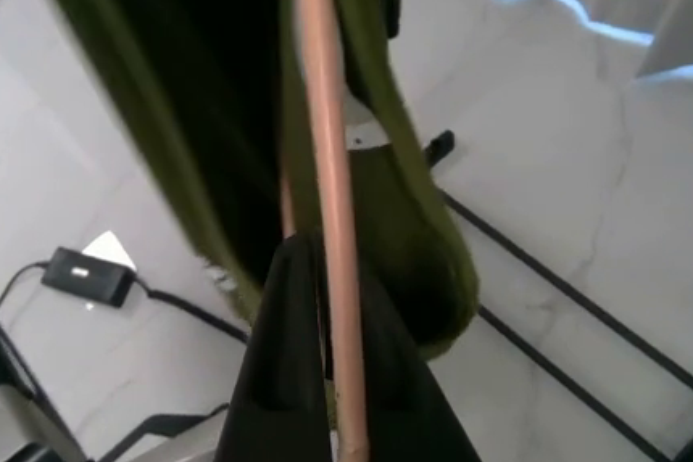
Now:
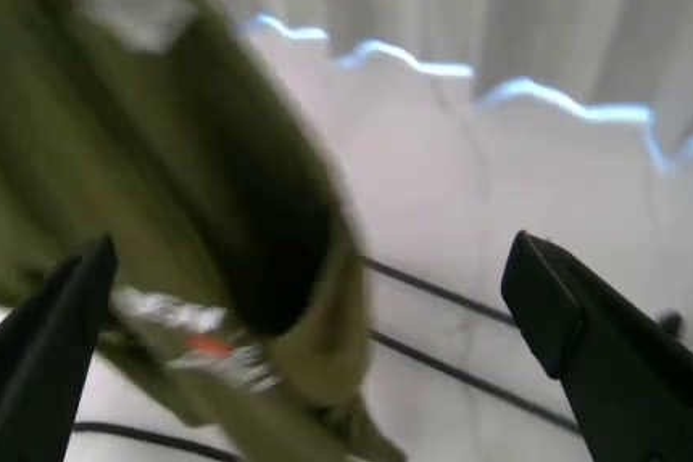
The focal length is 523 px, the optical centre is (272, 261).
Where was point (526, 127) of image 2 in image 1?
[689, 120]
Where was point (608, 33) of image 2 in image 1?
out of view
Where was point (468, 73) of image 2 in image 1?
[646, 44]
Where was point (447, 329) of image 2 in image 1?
[532, 304]
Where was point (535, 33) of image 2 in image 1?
out of view
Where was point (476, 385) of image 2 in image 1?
[544, 366]
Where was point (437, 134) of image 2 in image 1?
[586, 103]
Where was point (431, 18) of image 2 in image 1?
out of view
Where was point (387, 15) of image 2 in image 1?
out of view
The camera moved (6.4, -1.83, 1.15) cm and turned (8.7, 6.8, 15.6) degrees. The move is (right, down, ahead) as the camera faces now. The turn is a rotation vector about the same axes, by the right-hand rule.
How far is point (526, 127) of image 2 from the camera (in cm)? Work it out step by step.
In image 1: (689, 120)
Lens distortion: too large to triangulate
Estimated depth ≈ 123.6 cm
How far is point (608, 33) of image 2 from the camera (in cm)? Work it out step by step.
In image 1: out of view, so can't triangulate
Estimated depth ≈ 102.8 cm
